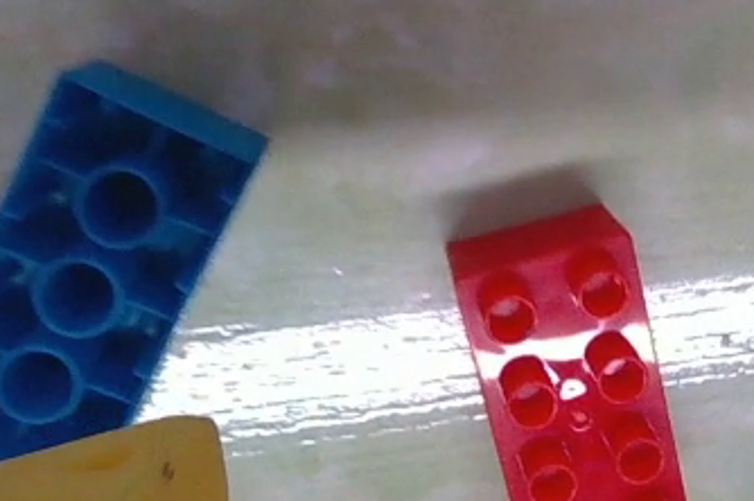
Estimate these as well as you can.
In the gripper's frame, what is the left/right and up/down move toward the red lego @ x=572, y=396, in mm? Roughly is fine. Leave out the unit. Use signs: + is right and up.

(+10, -45)

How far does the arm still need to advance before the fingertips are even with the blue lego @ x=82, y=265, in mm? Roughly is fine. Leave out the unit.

42

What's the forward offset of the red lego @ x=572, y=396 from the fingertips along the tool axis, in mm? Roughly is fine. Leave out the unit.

46

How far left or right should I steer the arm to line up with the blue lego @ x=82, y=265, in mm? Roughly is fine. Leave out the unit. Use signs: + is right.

-69

